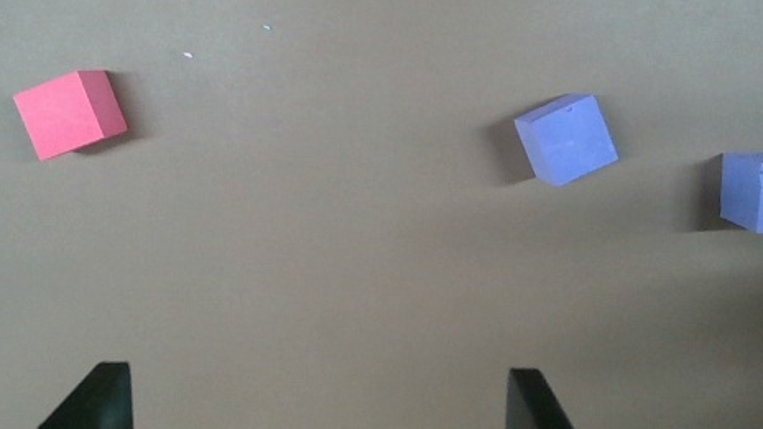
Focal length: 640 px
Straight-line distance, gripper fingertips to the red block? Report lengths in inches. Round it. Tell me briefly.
18 inches in a straight line.
